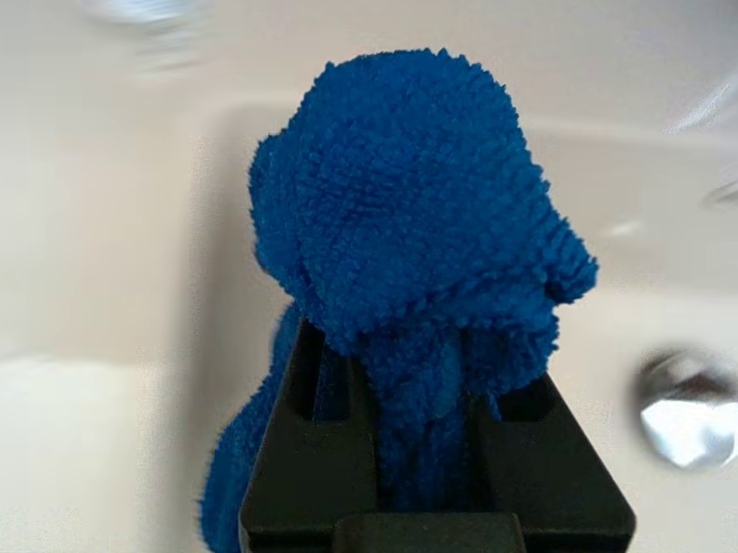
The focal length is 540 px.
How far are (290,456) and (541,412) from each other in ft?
0.137

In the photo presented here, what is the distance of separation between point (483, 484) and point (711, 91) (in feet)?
0.962

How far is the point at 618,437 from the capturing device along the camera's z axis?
1.127 ft

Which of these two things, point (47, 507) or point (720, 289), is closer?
point (47, 507)

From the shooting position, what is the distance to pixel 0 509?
24.3 centimetres

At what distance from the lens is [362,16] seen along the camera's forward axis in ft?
0.931

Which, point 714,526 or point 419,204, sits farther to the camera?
point 714,526

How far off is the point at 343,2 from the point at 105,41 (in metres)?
0.144

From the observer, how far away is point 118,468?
0.834 feet

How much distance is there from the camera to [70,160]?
29.9 cm

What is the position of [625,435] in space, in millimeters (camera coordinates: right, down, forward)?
(162, 101, 344)

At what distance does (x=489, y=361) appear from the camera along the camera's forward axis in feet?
0.287

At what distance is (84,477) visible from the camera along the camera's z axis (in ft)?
0.824

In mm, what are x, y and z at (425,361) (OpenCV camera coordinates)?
(9, 13, 84)

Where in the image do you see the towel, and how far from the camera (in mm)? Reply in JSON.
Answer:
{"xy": [405, 216], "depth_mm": 83}

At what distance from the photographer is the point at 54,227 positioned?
28.8 cm

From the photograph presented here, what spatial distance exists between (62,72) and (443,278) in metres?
0.326

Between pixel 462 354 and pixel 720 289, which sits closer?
pixel 462 354
